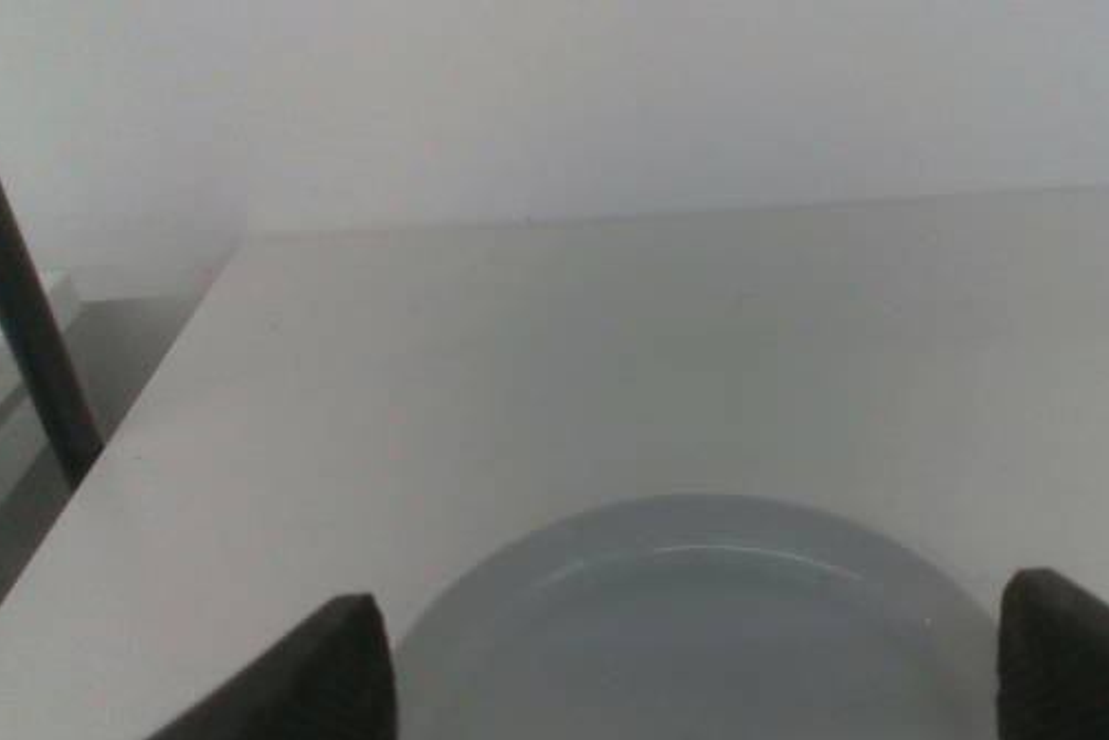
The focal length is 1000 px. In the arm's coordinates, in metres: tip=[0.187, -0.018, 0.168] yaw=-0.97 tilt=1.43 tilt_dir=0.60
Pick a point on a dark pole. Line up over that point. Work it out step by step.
Dark pole: at (20, 290)
Spot straight below the gripper: below the picture
Error right in the picture ≈ -0.260 m
Error up in the picture ≈ 0.282 m
Picture right, in the arm's axes = (cos(yaw), sin(yaw)) = (cos(-0.97), sin(-0.97)) = (0.565, -0.825)
Picture up, in the arm's axes = (-sin(yaw), cos(yaw)) = (0.825, 0.565)
Move = error right × picture right + error up × picture up = -0.260 × (0.565, -0.825) + 0.282 × (0.825, 0.565) = (0.086, 0.374) m
Goal = tip + move = (0.187, -0.018) + (0.086, 0.374) = (0.273, 0.356) m
Length of the move = √(0.086² + 0.374²) = 0.384 m
Lined up already (within 0.02 m)? 0.384 ≥ 0.02, so no
